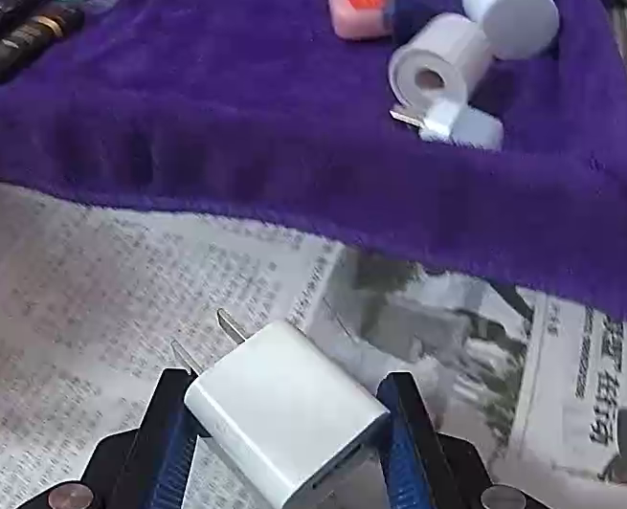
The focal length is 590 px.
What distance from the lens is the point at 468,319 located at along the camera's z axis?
16.0 centimetres

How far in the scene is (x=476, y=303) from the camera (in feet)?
0.534

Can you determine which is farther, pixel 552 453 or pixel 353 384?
pixel 552 453

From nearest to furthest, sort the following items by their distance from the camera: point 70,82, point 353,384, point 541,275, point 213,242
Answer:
point 353,384 → point 541,275 → point 213,242 → point 70,82

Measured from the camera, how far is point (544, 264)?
15.5 cm

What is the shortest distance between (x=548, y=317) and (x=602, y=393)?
0.091 ft

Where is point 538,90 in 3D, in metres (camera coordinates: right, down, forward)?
(0.089, -0.064, 0.215)

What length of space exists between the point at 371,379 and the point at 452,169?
5.8 cm

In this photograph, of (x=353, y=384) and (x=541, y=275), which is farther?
(x=541, y=275)

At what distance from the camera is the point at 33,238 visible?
0.600ft

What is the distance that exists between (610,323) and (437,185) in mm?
66

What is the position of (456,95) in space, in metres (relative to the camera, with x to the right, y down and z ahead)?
(0.049, -0.054, 0.192)

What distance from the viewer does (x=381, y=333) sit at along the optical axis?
0.159m

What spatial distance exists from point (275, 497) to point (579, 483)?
0.081 m

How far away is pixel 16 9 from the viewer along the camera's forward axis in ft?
0.875

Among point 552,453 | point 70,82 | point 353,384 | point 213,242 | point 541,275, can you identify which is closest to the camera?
point 353,384

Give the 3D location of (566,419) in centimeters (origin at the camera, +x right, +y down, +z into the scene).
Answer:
(6.6, 4.3, 13.9)

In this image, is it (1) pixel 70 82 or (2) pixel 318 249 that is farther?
(1) pixel 70 82

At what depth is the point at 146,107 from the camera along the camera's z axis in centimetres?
16.3

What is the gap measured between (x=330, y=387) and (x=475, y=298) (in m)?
0.075

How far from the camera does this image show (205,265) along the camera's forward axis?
0.574ft

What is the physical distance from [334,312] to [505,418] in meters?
0.055

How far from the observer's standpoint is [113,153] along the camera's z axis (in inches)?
6.81
